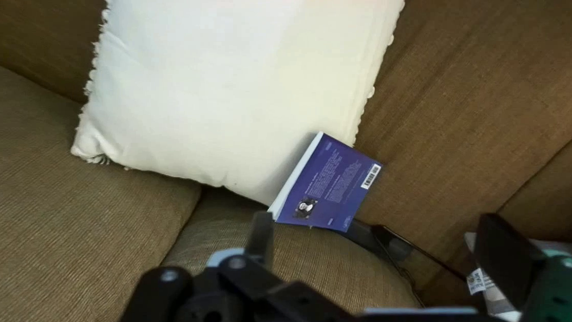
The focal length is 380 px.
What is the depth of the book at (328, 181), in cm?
65.4
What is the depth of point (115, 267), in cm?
50.7
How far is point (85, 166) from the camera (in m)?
0.57
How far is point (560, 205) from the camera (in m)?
0.74
